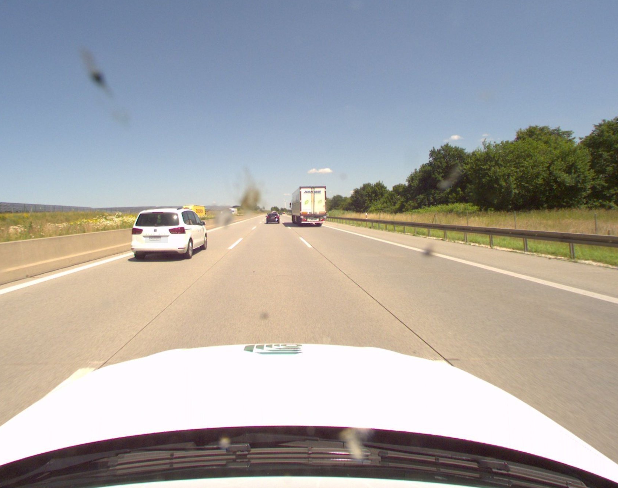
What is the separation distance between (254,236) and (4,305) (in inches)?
661

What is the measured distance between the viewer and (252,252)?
13.5 meters

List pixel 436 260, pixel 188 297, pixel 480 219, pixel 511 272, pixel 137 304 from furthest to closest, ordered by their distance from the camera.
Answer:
1. pixel 480 219
2. pixel 436 260
3. pixel 511 272
4. pixel 188 297
5. pixel 137 304

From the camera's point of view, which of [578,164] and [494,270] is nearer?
[494,270]

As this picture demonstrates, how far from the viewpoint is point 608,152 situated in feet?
117

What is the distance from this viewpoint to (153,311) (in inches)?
211

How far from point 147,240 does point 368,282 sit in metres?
5.28

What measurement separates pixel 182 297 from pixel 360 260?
628 cm

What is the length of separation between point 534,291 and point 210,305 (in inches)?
230

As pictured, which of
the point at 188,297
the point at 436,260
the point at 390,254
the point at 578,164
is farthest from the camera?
the point at 578,164

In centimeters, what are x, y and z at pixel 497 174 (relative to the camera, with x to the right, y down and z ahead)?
(1764, -665, 3592)

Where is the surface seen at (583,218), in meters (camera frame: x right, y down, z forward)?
(18.33, -1.88, 26.53)

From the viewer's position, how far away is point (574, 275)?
28.6 feet

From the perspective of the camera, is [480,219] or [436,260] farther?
[480,219]

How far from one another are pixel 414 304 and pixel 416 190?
80.6 metres

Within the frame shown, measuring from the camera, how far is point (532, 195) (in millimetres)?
38582

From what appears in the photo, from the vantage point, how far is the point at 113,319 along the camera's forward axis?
4.94 m

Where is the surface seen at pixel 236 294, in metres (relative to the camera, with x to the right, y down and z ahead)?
(-1.37, 0.90, 6.55)

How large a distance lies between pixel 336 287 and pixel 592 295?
426 centimetres

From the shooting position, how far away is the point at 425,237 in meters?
20.1

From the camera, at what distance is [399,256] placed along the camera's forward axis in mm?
12242

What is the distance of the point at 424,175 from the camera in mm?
73507

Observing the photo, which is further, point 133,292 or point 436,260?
point 436,260
